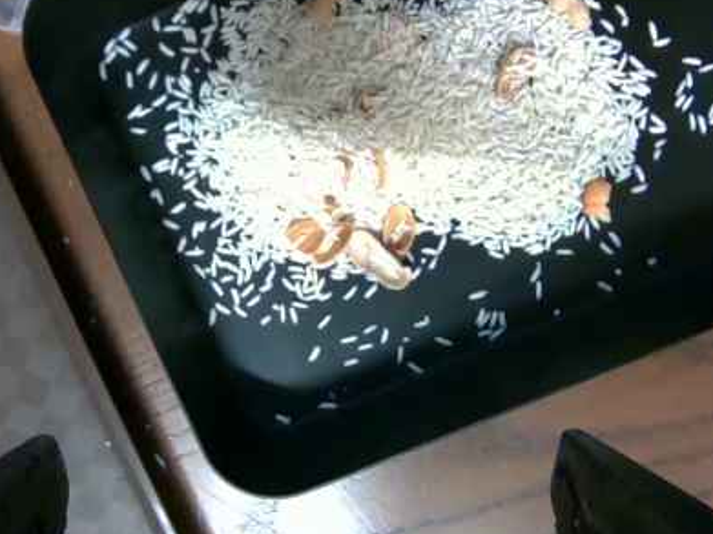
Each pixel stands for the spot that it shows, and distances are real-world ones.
> Distance from the point at [568, 307] to the point at [374, 489]?
About 104 mm apart.
> Quick one: depth of the point at [371, 441]?
208 mm or so.
> What depth would a depth sensor at the camera report for the point at [374, 489]?
Looks like 240 mm.
